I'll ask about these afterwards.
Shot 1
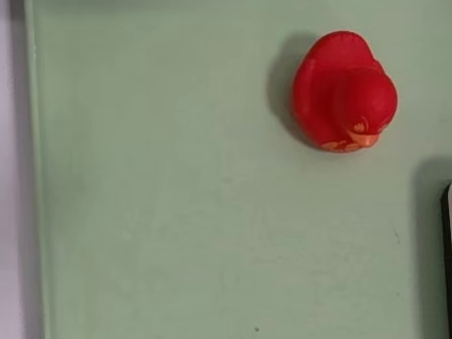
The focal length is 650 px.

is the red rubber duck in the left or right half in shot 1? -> right
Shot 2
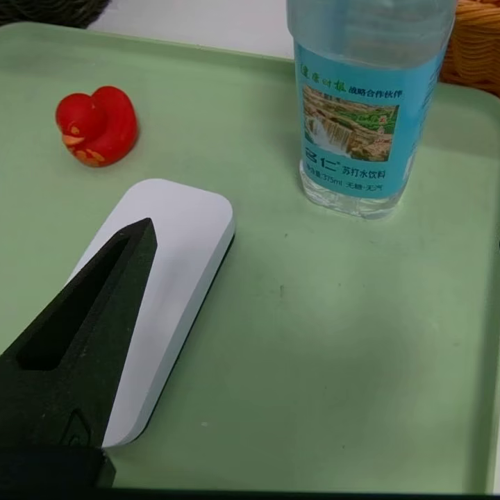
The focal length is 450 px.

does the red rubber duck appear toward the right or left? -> left
